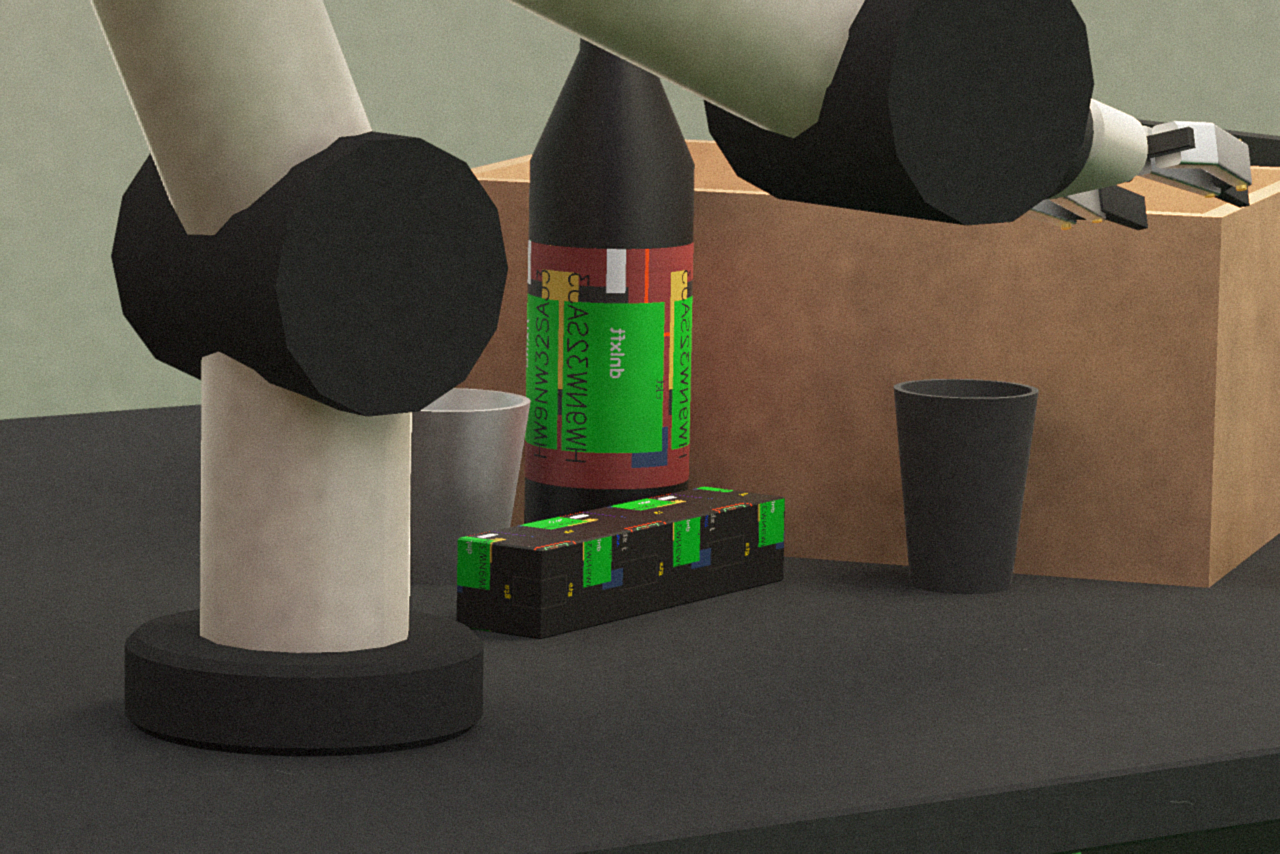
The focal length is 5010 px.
camera depth of the spot at pixel (x=256, y=726) (m) = 1.89
viewer distance to the cup at (x=963, y=479) (m) = 2.25
the cup at (x=963, y=479)–the spot at pixel (x=801, y=199) distance (m) = 0.28
excess range of the spot at pixel (x=1160, y=21) relative to the spot at pixel (x=447, y=566) (m) = 2.95
camera range gap the spot at pixel (x=680, y=307) over the spot at pixel (x=211, y=629) (m) = 0.36
the box at (x=619, y=561) depth value (m) = 2.18
